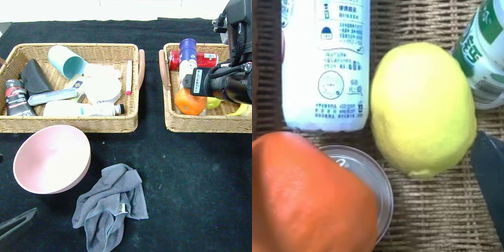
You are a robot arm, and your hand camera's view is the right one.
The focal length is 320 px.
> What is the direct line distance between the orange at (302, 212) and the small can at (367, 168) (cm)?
7.6 centimetres
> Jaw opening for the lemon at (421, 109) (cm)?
5.9 centimetres
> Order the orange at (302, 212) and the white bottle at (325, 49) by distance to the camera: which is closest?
the orange
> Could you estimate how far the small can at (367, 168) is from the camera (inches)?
7.3 inches
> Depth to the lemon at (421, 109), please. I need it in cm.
17.3 centimetres
